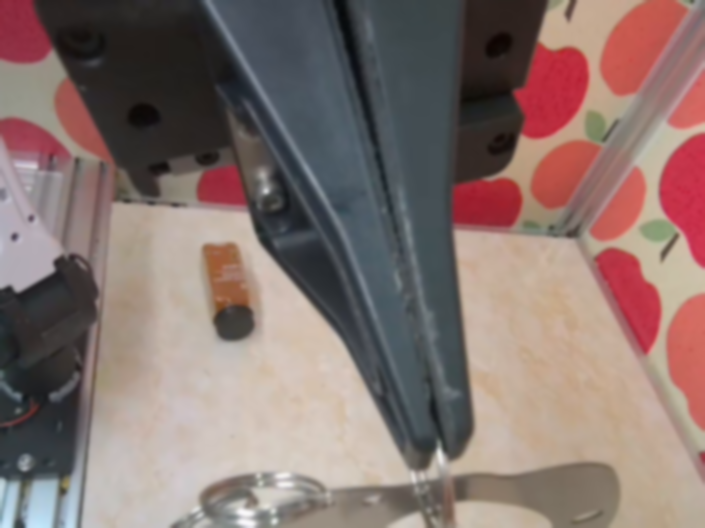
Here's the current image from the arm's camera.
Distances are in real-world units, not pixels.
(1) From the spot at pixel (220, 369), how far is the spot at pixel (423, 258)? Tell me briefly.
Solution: Close to 0.563 m.
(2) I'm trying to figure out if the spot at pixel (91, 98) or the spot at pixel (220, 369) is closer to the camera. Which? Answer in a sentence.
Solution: I'd say the spot at pixel (91, 98).
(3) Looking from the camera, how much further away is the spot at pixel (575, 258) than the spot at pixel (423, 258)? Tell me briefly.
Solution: By about 0.826 m.
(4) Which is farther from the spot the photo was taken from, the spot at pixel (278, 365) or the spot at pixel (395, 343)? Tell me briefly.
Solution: Probably the spot at pixel (278, 365).
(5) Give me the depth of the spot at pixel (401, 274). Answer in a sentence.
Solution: I'd estimate 0.090 m.
